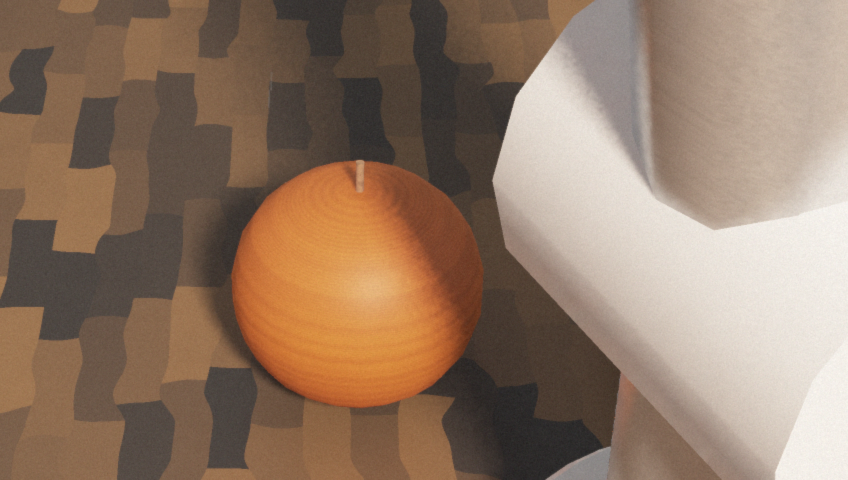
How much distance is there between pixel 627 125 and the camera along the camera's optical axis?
39.9 centimetres

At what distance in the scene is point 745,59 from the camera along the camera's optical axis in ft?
1.130

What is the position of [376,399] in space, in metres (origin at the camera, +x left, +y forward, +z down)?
(0.014, 0.566, 0.048)

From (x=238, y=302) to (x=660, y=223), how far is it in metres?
0.212

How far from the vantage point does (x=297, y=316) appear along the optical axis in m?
0.548

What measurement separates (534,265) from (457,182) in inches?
10.01

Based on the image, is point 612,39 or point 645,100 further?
point 612,39

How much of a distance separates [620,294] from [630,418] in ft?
0.160

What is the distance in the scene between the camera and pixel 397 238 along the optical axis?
550 mm

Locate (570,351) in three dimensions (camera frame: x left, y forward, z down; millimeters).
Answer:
(-48, 615, 37)

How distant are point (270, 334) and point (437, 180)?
0.151 meters

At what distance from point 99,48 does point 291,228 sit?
23.2 centimetres

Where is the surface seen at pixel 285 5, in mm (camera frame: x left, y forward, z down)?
(58, 786, -98)

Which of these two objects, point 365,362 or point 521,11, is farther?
point 521,11

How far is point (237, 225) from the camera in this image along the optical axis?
66.3cm

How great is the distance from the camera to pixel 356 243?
547 millimetres

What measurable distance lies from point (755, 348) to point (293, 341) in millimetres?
215

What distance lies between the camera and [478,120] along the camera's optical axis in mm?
722

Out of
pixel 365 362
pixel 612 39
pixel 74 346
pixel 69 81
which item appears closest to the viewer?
pixel 612 39

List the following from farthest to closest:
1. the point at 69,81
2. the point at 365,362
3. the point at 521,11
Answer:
the point at 521,11
the point at 69,81
the point at 365,362

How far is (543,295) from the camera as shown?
0.638 meters

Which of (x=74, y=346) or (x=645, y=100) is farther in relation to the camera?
(x=74, y=346)

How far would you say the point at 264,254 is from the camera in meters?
0.556
